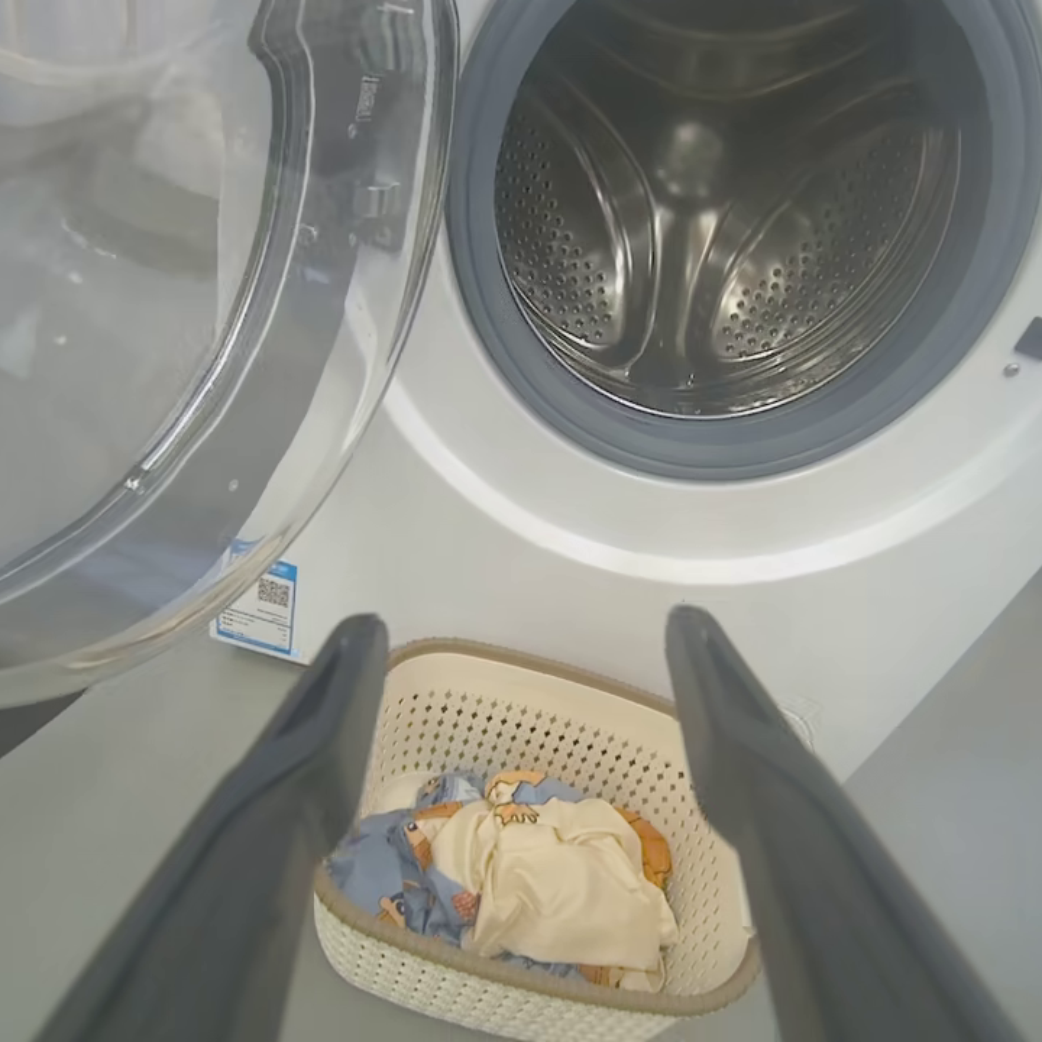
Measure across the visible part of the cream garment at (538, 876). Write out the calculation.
Physical span ≈ 16.5 cm
Edges: (434, 855), (668, 904)
Span in the image = √((668 - 434)² + (904 - 855)²) = 239 px
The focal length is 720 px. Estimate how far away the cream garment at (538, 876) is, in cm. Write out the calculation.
Depth = focal length · physical span / span in the image = 720 · 16.5 / 239 = 49.7 cm
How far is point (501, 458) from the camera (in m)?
0.49
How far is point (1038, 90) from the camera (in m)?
0.34
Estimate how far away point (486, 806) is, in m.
0.49
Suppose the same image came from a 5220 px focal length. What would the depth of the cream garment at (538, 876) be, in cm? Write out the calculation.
Depth = focal length · physical span / span in the image = 5220 · 16.5 / 239 = 360.4 cm
